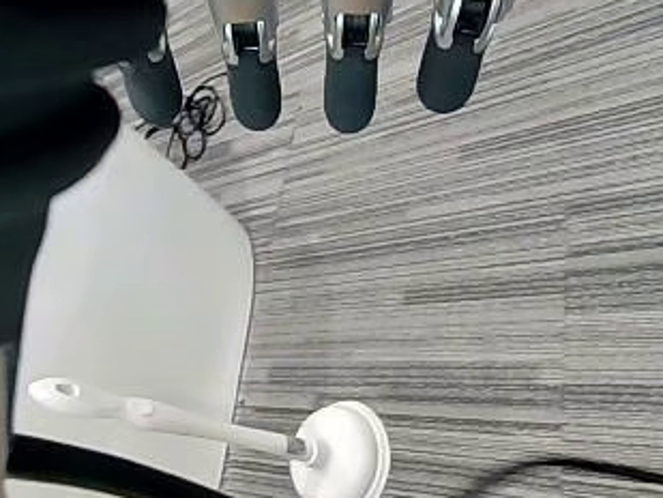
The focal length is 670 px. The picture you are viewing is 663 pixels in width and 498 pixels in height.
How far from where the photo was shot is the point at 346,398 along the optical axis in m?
0.773

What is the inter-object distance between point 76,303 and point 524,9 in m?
0.611

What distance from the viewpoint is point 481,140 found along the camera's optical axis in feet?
2.600

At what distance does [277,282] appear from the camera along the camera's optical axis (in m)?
0.914

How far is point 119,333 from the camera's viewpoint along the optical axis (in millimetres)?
735

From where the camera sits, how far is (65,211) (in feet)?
2.294

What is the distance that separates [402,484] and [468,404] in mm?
110

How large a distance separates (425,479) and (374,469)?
0.059 meters

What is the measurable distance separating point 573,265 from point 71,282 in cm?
50.7

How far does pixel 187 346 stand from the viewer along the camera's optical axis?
822 millimetres

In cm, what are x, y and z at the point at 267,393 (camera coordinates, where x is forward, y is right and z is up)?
(85.5, -8.3, -18.6)

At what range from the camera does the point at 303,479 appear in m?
0.751

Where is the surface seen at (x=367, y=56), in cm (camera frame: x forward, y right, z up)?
(18.0, 0.9, 5.0)

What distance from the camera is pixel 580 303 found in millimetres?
656

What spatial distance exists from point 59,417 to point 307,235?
397mm

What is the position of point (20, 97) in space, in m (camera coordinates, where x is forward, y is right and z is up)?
(0.050, -0.023, 0.011)

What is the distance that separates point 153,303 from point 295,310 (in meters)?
0.185

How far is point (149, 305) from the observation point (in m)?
0.779
